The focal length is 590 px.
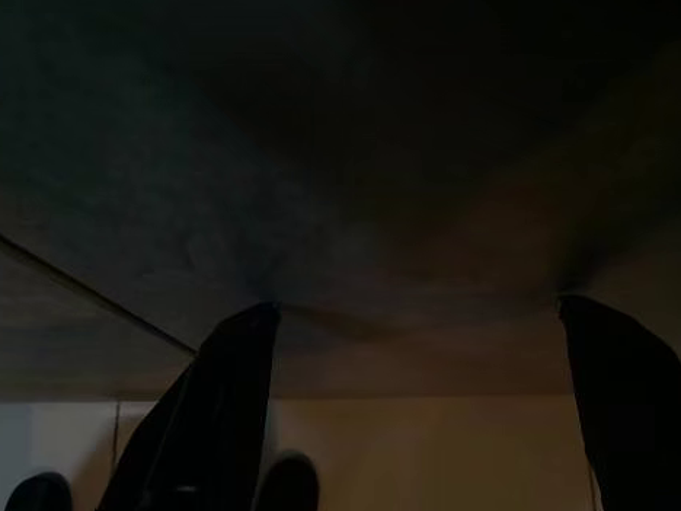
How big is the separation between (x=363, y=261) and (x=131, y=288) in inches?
1.84

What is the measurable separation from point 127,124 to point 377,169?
2.6 cm

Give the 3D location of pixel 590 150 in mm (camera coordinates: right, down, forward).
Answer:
(27, -11, 62)

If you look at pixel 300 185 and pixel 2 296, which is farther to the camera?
pixel 2 296

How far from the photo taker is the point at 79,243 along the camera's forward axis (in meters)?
0.090

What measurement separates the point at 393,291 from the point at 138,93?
62 millimetres

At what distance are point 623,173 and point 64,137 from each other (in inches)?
2.46

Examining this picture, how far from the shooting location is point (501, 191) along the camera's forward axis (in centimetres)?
6.8

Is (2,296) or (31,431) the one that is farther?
(31,431)

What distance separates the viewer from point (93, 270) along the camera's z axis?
0.101 m

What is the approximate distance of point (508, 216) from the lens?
2.95 inches

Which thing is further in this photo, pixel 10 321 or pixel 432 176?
pixel 10 321

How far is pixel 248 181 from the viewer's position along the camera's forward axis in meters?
0.068

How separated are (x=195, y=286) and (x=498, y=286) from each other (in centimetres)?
5.5

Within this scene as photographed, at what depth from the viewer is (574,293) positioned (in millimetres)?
108

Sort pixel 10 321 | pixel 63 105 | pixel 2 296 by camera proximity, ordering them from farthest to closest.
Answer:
pixel 10 321 > pixel 2 296 > pixel 63 105

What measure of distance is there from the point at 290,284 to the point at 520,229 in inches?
1.71

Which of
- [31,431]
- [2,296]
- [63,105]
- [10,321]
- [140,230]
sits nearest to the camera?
[63,105]

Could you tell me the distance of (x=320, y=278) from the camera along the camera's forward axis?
0.102m

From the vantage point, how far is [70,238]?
8.7 cm

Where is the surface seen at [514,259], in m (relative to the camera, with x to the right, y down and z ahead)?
(0.027, 0.001, 0.092)

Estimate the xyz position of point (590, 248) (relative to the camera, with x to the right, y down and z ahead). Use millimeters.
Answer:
(38, -1, 88)

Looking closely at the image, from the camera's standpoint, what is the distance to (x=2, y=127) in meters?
0.066
